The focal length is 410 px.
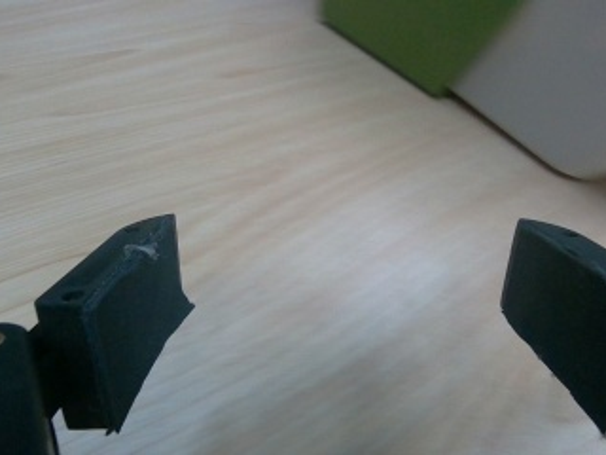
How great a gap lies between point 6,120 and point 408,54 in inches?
8.53

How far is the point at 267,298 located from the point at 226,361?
2.6 cm

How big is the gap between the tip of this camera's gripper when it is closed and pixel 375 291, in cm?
4.3

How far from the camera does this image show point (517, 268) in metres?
0.095

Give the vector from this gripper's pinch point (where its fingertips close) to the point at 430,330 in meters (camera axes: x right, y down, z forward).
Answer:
(0.034, 0.028, 0.027)

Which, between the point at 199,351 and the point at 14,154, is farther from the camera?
the point at 14,154

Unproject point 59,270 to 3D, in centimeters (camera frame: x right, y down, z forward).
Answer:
(-8.9, 1.6, 15.0)

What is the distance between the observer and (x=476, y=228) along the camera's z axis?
0.171m

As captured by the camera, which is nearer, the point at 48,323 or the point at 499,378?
the point at 48,323

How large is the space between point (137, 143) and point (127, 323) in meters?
0.144

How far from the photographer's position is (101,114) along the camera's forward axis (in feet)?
0.696

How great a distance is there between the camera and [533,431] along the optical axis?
120mm

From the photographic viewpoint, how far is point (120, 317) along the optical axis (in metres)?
0.073

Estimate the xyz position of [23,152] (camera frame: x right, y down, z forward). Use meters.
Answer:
(-0.130, -0.035, 0.191)

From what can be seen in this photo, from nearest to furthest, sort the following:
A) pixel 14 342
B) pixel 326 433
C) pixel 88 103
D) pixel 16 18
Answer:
pixel 14 342, pixel 326 433, pixel 88 103, pixel 16 18

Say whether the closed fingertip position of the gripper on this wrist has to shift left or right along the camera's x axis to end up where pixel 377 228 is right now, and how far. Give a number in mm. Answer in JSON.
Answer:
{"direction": "right", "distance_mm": 21}

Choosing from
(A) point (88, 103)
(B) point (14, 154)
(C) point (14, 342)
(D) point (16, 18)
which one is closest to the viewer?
(C) point (14, 342)

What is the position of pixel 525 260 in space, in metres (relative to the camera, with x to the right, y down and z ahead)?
(0.050, 0.007, 0.092)

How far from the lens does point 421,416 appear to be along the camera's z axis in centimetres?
12.2

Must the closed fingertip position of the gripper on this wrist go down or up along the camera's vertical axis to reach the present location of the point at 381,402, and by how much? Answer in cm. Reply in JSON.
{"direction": "down", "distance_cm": 4.6}

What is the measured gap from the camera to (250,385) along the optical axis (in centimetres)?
12.6

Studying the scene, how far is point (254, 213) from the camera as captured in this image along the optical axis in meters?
0.172

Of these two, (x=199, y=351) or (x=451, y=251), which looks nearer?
(x=199, y=351)

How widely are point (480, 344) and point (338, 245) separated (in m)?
0.061

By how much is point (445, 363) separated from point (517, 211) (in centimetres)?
8.3

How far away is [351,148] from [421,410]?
0.403ft

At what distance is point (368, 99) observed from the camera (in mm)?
231
